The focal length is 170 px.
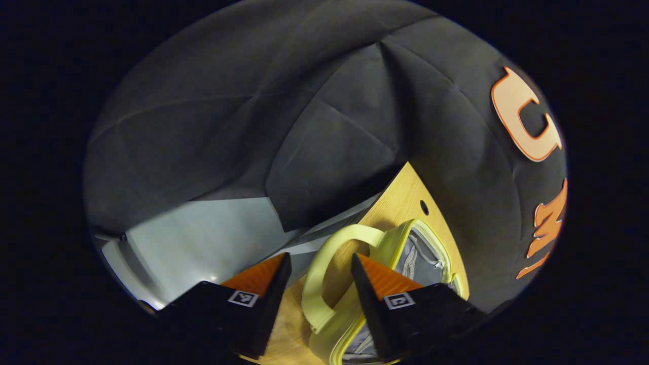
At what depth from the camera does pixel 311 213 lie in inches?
33.04

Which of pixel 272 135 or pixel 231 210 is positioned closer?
pixel 272 135

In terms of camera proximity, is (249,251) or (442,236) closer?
(442,236)

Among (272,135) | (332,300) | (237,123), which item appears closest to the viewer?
(332,300)

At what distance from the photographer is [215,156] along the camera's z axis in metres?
0.471

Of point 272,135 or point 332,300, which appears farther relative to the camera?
point 272,135

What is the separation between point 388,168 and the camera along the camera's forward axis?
0.601 m

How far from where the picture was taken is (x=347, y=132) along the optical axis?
55.8cm

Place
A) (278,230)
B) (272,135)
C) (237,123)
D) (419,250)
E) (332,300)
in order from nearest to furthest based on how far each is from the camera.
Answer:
(332,300) → (419,250) → (237,123) → (272,135) → (278,230)

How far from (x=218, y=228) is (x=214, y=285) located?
2.543 feet

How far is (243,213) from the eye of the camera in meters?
0.773

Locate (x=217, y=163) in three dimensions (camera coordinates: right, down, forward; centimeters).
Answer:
(-39.5, -9.2, 50.6)

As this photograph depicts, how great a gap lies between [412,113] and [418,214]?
0.375m

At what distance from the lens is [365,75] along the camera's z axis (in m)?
0.410

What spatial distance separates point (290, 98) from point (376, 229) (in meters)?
0.491

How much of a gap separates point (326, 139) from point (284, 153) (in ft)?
0.655

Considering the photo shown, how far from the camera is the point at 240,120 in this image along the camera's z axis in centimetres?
41.0

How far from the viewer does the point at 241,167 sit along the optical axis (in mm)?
617

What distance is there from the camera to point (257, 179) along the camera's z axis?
749 millimetres

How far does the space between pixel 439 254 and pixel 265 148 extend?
2.228 ft

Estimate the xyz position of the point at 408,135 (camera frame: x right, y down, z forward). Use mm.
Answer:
(302, -202, 501)

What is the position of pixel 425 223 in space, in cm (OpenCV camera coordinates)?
(16.4, 7.0, 21.9)

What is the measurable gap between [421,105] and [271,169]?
2.274 ft
